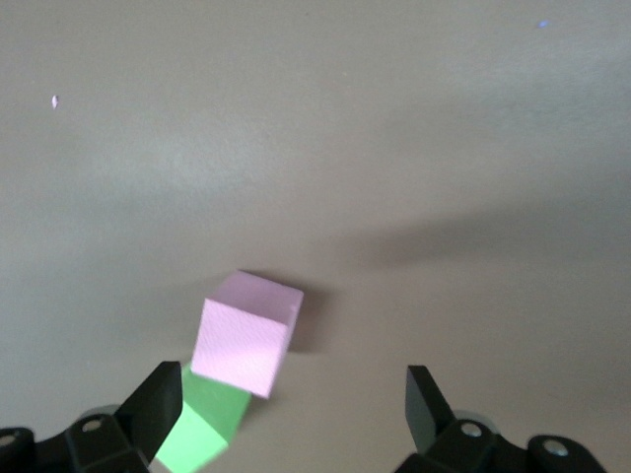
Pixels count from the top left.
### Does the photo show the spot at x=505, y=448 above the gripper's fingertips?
nope

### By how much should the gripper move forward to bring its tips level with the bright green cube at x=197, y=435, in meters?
0.120 meters

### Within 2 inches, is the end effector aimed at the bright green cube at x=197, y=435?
nope

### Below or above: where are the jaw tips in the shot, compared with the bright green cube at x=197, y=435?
above

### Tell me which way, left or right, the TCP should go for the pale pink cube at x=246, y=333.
left

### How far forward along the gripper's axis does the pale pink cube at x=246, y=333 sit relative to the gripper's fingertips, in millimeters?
98 millimeters

